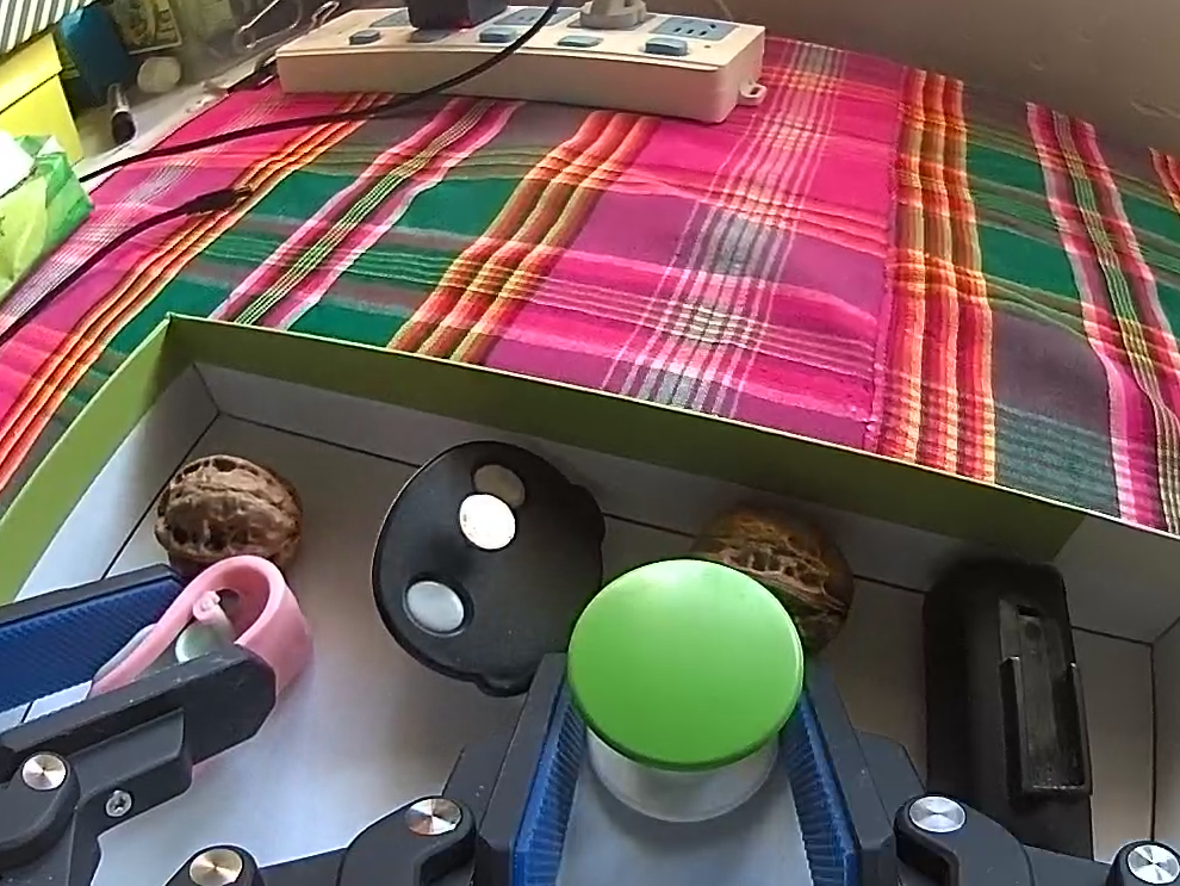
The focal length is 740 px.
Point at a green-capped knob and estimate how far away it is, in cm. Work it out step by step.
Location: (683, 658)
Opposite edges: (577, 701), (794, 628)
Size in pixels = √((794 − 577)² + (701 − 628)²) = 229 px
Physical size ≈ 3.2 cm
Depth = focal length × physical size ÷ size in pixels = 740 × 3.2 ÷ 229 = 10.3 cm
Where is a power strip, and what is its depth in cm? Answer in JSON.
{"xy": [670, 66], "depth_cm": 26.0}
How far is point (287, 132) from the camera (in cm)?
28.6
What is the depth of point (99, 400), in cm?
12.7
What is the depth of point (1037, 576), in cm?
12.1
